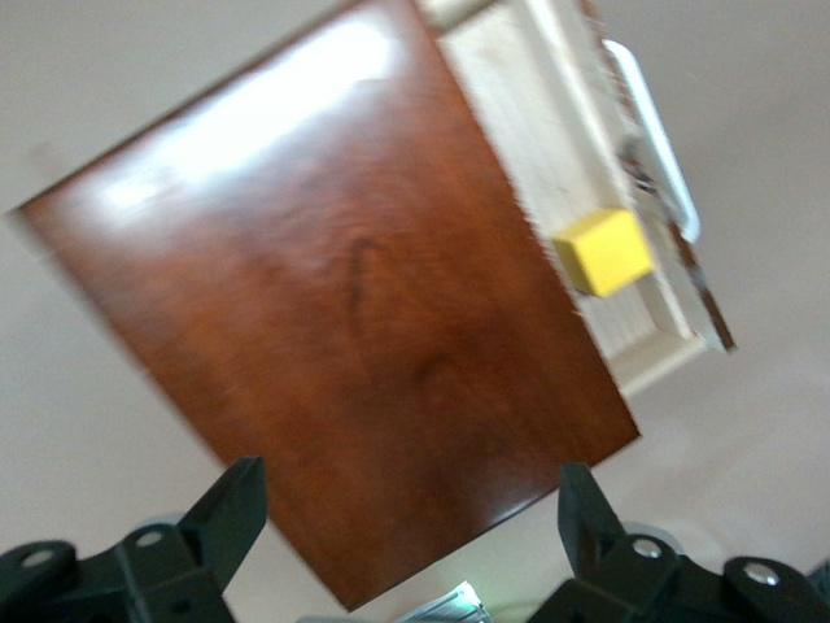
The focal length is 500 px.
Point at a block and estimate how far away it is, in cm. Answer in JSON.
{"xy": [603, 252], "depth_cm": 37.3}
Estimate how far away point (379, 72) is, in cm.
28.3
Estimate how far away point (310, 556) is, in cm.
35.5
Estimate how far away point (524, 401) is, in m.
0.35
